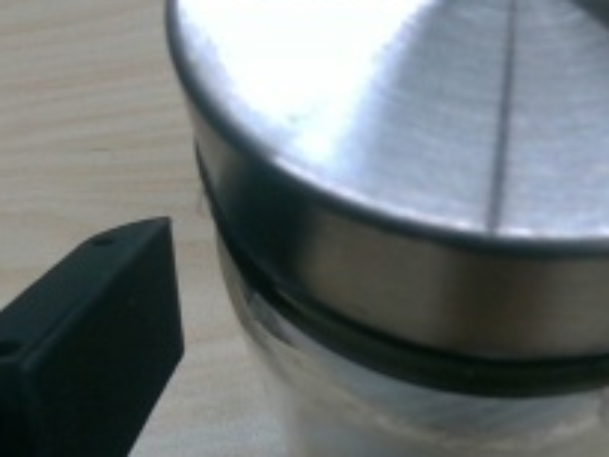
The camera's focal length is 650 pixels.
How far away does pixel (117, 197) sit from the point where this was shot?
It's about 179 millimetres away.

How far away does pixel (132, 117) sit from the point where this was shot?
It's about 196 millimetres away.

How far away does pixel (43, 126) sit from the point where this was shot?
It's about 197 millimetres away.

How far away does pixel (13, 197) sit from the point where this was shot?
It's about 183 millimetres away.

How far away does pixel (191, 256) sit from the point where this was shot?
It's about 167 millimetres away.

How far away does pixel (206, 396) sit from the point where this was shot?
It's about 146 millimetres away.

